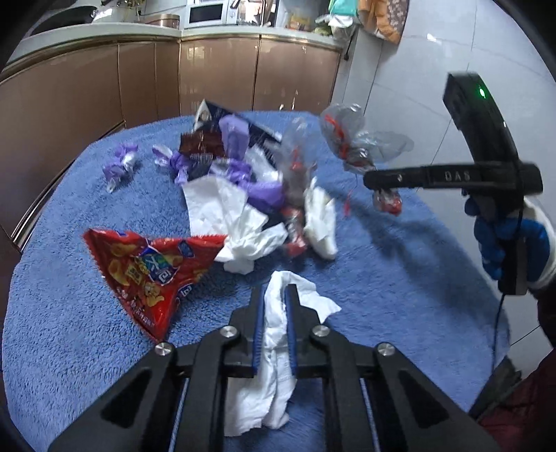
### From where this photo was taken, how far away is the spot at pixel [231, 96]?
102.0 centimeters.

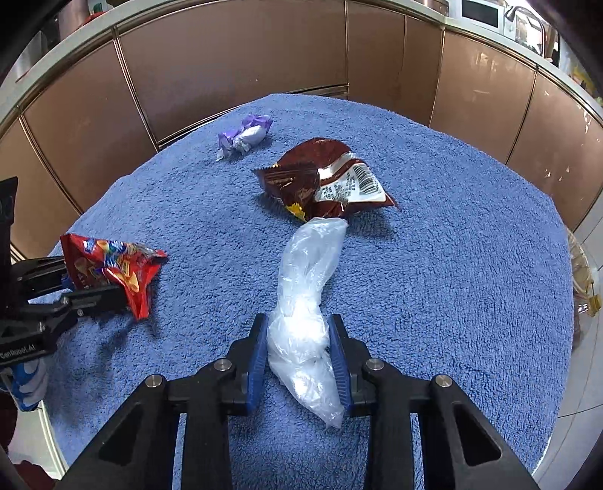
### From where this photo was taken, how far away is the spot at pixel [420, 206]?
17.7 centimeters.

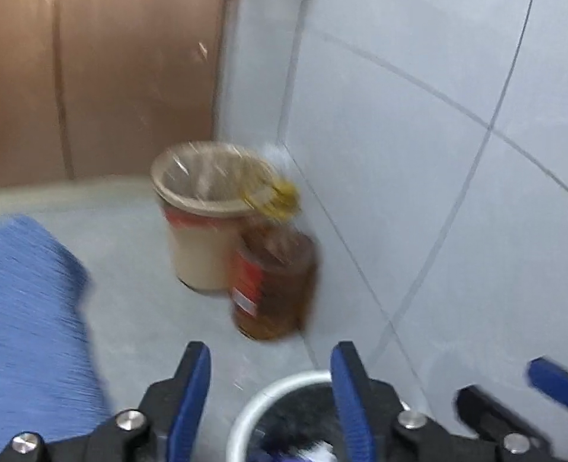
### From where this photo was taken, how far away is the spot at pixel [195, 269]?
80.7 centimeters.

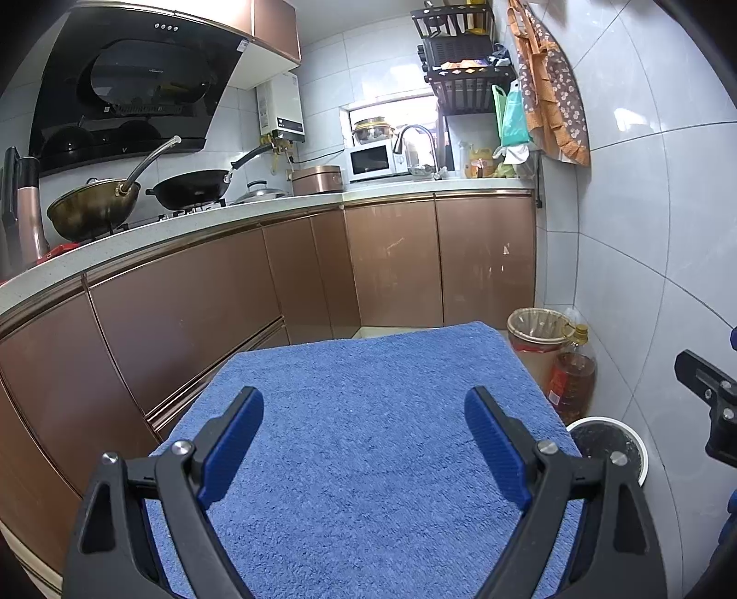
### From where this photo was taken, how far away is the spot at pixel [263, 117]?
137.9 centimeters.

